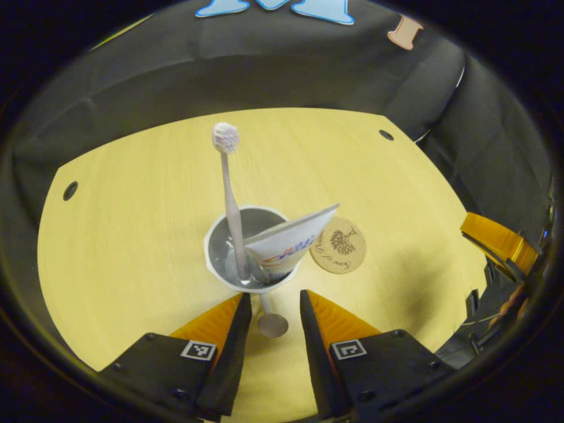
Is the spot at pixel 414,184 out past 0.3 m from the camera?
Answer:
yes
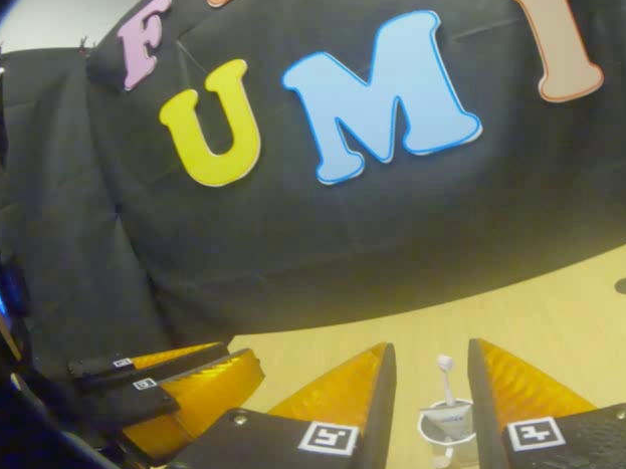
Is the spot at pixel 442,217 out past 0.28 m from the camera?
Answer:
yes
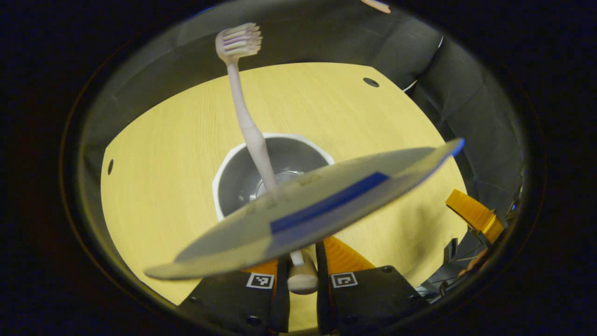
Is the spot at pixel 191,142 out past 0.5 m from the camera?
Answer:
no
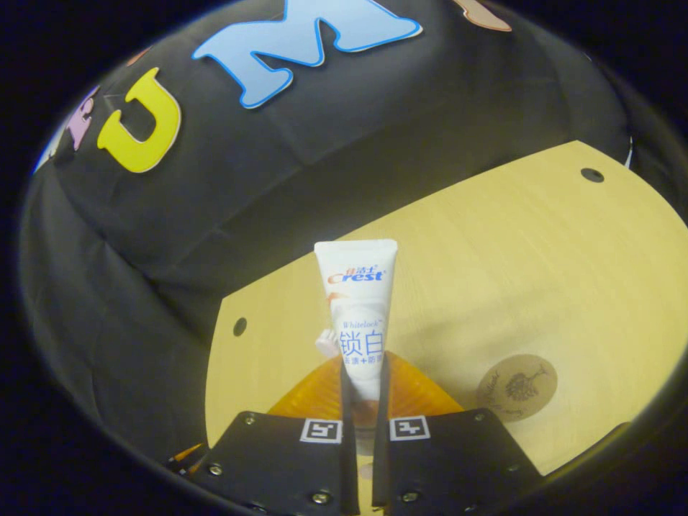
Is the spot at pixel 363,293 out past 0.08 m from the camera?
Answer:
yes
